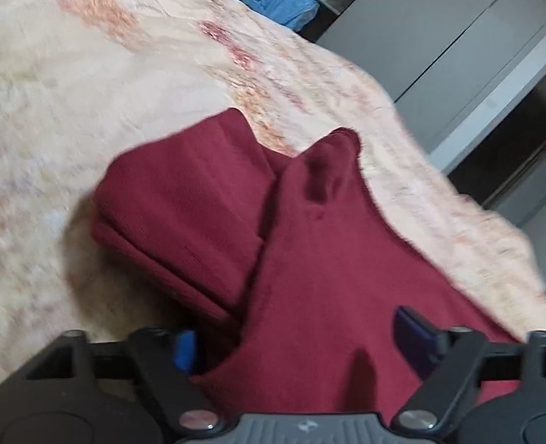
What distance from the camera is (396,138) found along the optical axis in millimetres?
1176

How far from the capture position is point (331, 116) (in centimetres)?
60.5

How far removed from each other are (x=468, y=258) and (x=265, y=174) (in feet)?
1.729

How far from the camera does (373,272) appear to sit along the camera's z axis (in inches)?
9.43

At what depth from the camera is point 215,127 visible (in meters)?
0.212

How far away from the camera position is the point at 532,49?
88.40 inches

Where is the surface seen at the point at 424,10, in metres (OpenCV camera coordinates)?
(1.191, -1.726, 2.503)

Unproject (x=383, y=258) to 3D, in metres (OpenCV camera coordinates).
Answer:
(0.080, 0.027, 0.262)

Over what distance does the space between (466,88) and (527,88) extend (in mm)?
544

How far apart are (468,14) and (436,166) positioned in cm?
132.9

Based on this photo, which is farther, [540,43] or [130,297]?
[540,43]

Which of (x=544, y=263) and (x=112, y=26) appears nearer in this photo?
(x=112, y=26)

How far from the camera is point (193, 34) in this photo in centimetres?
43.8

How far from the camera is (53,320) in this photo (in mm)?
118

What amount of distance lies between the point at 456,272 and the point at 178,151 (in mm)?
461

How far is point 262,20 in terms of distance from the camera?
1.118 m

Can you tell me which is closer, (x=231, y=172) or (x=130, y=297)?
(x=130, y=297)

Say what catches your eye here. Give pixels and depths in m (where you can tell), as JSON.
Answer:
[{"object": "dark red knit garment", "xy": [315, 275]}, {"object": "peach floral bedspread", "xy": [28, 74], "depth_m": 0.168}]
